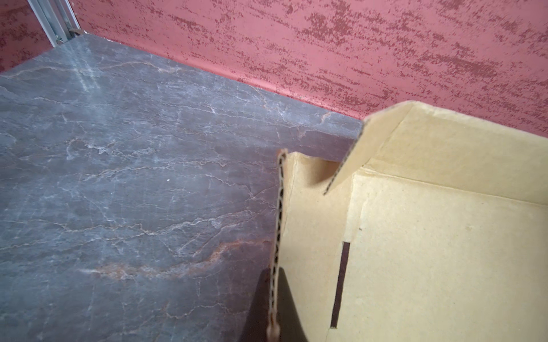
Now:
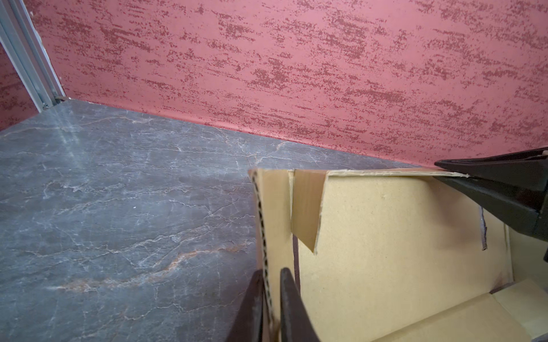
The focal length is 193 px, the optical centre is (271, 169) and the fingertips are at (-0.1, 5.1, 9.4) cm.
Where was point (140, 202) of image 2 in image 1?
[174, 174]
